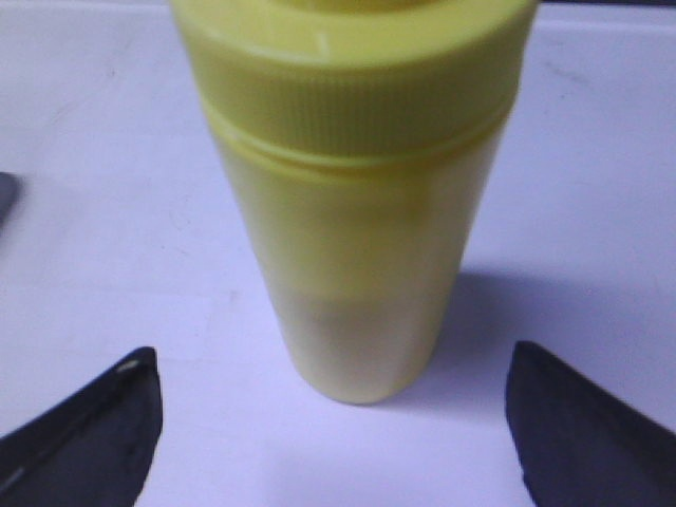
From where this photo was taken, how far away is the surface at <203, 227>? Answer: 27.0 cm.
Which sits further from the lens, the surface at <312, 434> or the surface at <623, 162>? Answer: The surface at <623, 162>.
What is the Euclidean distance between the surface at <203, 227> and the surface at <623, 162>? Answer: 22.3 cm.
